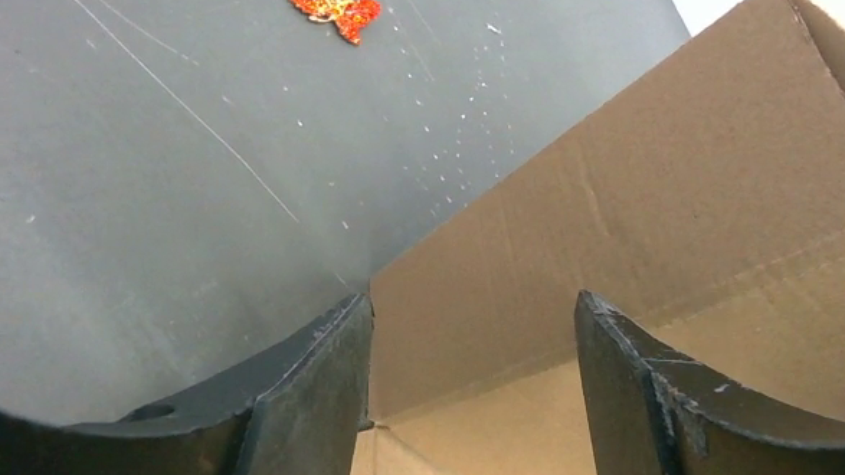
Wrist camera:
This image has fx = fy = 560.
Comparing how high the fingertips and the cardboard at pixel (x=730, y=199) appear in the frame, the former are lower.
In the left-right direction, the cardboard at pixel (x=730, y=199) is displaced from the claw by 57 millimeters to the right.
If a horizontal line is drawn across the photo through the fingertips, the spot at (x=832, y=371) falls below it.
